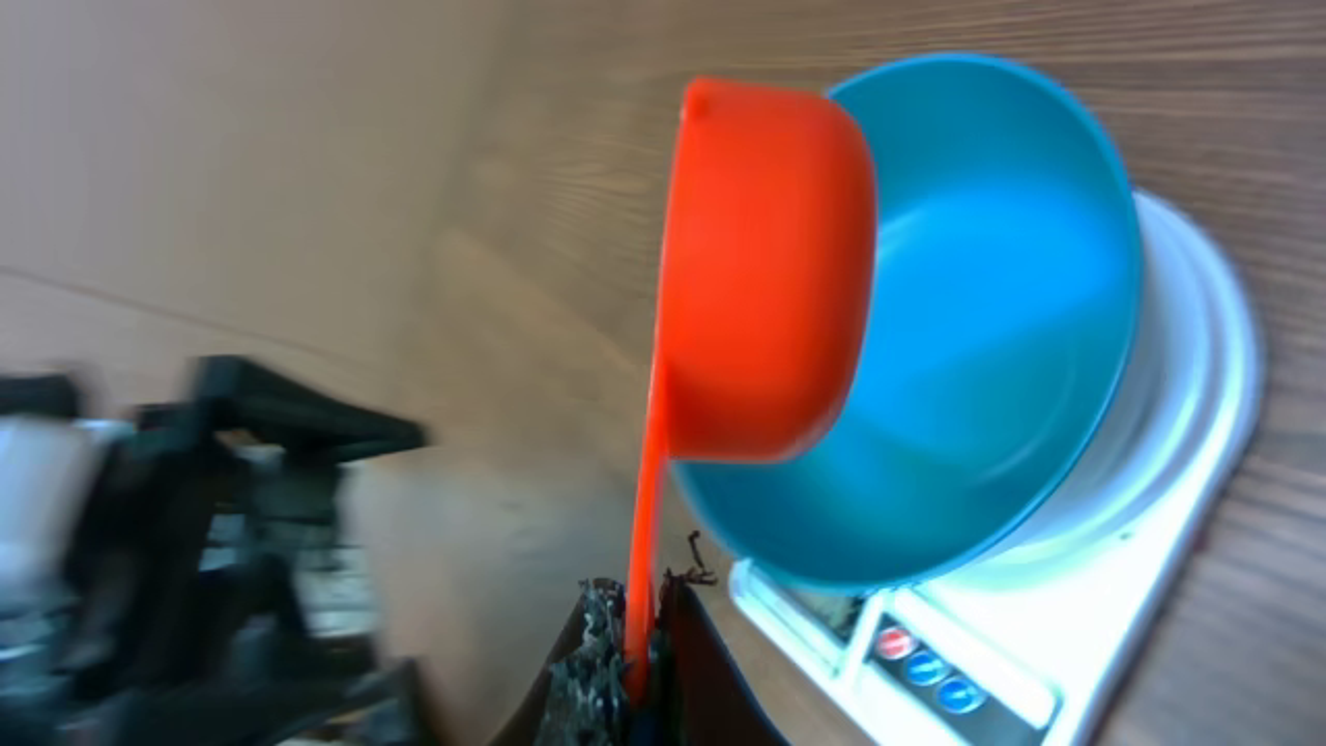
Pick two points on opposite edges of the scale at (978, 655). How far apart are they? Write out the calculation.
Actual size: about 19.1 cm
Edges: (846, 711), (1256, 333)
Size in the image = sqrt((1256 - 846)^2 + (711 - 333)^2) = 558 px
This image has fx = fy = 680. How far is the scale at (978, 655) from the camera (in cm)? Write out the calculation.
Distance = focal length * actual size / size in the image = 680 * 19.1 / 558 = 23.3 cm
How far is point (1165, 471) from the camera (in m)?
0.19
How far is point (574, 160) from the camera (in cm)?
62.5
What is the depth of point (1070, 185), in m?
0.20
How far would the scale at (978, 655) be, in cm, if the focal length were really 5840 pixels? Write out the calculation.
Distance = focal length * actual size / size in the image = 5840 * 19.1 / 558 = 199.9 cm
